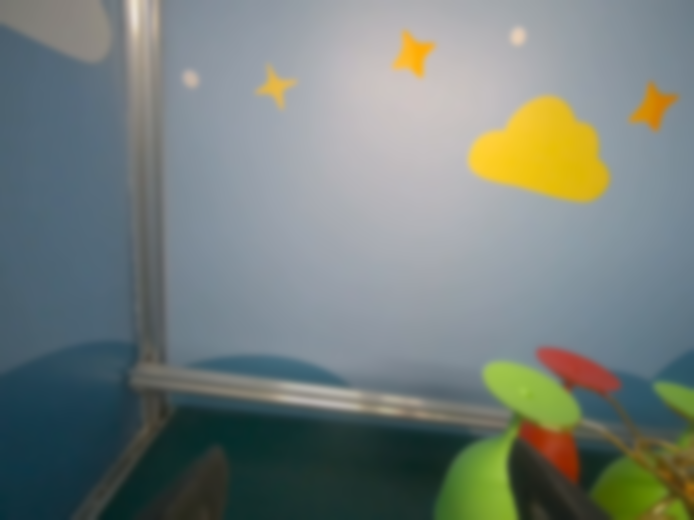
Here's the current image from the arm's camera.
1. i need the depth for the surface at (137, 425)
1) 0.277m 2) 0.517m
2) 0.517m
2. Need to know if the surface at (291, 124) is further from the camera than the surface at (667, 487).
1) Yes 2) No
1) Yes
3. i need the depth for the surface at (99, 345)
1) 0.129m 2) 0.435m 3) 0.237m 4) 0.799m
2) 0.435m
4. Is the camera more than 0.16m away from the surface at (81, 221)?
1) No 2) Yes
2) Yes
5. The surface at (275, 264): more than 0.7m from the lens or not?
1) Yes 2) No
2) No
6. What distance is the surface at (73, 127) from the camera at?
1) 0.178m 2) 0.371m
2) 0.371m
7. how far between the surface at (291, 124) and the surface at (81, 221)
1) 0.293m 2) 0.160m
1) 0.293m
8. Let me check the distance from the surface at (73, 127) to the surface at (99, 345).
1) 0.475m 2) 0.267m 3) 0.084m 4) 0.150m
2) 0.267m
